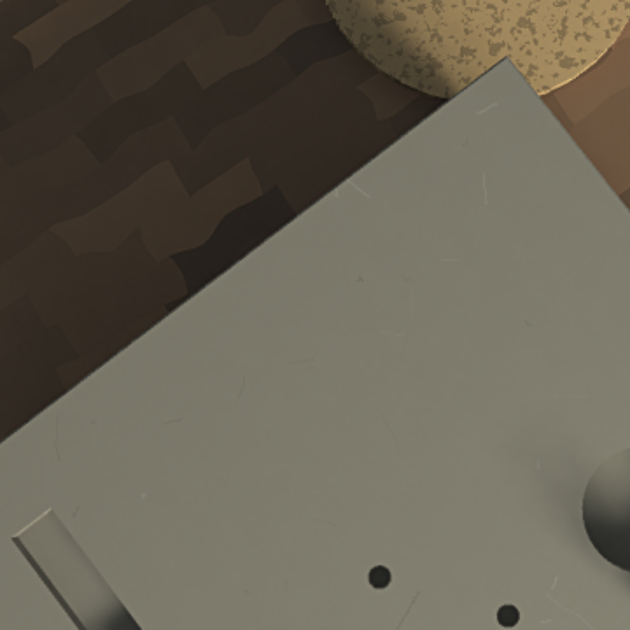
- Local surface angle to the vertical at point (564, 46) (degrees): 90
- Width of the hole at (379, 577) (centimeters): 0.5
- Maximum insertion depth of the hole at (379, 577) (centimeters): 0.4
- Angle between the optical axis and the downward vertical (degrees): 6
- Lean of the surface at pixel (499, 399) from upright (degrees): 90
